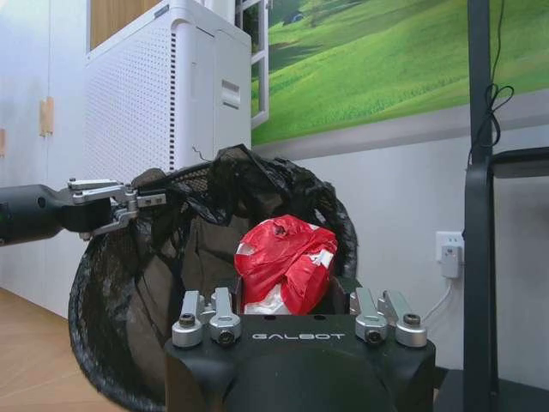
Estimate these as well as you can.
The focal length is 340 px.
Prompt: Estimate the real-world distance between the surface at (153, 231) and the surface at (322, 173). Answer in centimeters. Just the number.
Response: 90

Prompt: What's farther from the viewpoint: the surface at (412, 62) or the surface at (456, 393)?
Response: surface at (412, 62)

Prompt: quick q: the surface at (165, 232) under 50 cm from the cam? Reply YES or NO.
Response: YES

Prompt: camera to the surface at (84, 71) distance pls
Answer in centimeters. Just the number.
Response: 126

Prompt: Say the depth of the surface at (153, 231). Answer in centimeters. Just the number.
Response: 33

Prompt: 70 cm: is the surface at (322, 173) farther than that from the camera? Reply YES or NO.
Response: YES

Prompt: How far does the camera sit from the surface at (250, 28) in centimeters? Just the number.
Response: 140

